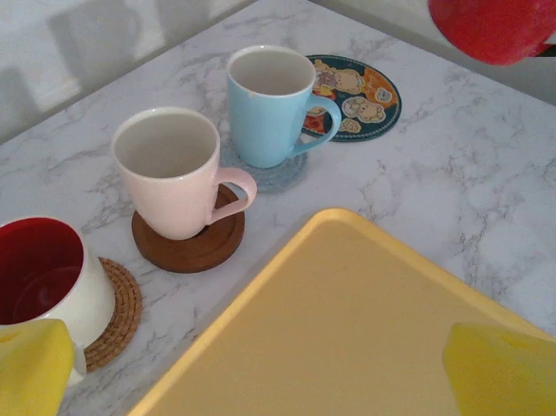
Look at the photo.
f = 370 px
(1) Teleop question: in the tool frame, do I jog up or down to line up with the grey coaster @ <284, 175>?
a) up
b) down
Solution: b
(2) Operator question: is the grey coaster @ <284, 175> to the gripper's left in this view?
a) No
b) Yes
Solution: a
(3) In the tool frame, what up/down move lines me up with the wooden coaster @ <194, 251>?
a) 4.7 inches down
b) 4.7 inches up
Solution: a
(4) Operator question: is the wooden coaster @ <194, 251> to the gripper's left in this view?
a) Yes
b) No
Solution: a
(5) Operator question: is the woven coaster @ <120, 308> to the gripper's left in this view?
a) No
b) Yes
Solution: b
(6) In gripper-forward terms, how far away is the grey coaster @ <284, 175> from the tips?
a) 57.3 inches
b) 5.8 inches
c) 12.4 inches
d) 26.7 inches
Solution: c
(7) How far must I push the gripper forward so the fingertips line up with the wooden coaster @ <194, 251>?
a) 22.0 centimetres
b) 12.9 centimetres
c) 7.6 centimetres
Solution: a
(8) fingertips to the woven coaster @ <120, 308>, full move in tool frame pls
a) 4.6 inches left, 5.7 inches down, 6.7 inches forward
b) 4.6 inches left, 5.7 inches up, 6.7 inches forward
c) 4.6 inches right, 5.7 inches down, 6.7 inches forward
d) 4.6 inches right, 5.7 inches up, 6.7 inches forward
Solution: a
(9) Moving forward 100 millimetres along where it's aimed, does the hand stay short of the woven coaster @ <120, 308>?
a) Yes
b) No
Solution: a
